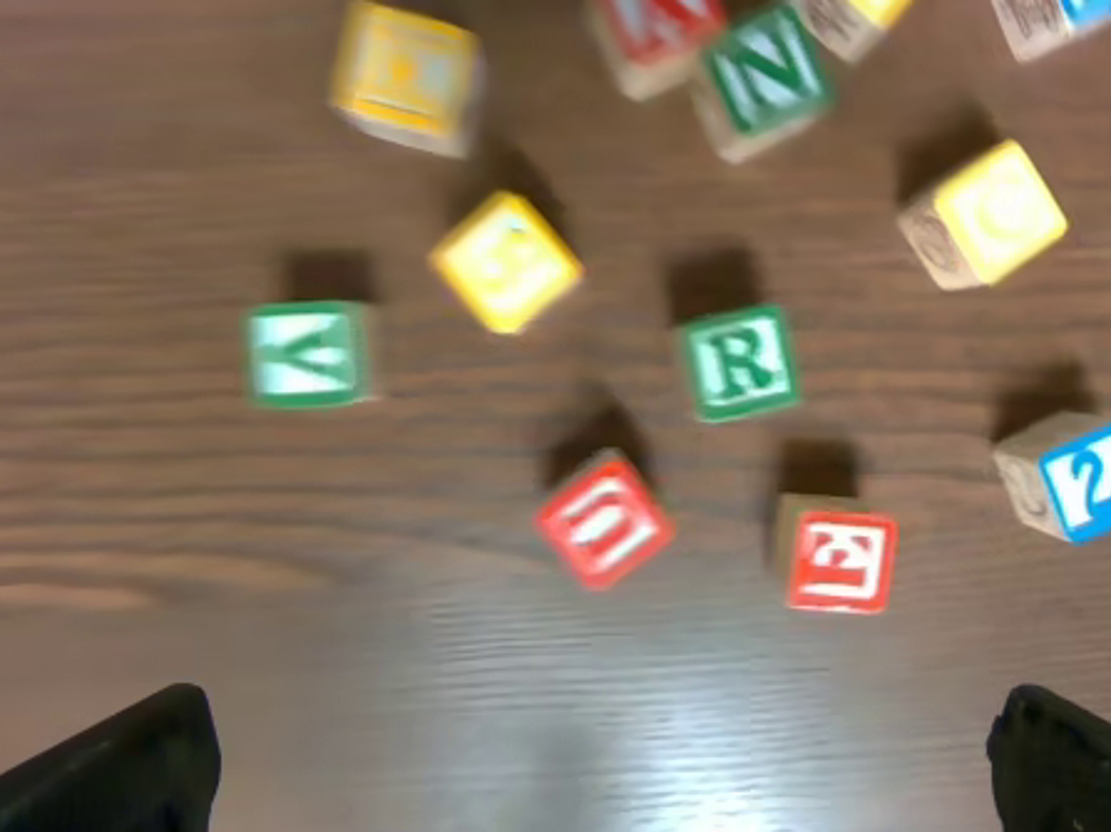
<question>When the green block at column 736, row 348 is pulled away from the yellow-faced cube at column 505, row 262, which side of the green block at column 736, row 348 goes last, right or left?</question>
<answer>left</answer>
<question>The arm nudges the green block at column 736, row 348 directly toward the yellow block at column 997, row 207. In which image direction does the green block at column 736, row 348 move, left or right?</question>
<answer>right</answer>
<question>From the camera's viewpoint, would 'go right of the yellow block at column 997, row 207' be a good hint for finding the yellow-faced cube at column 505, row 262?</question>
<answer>no</answer>
